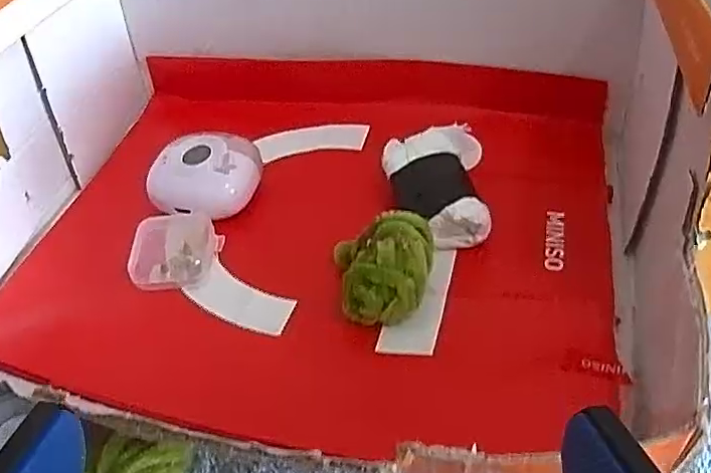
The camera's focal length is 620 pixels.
Query: What's the actual width across the fuzzy green scrunchie seen at (387, 261)? Roughly is fine.
Result: 32 millimetres
Query: How much distance separates the camera from the cardboard box seen at (577, 2)? Roughly is fine.
Result: 254 millimetres
Query: What depth would a depth sensor at the camera report for the fuzzy green scrunchie seen at (387, 261)? Roughly is fine.
Result: 210 millimetres
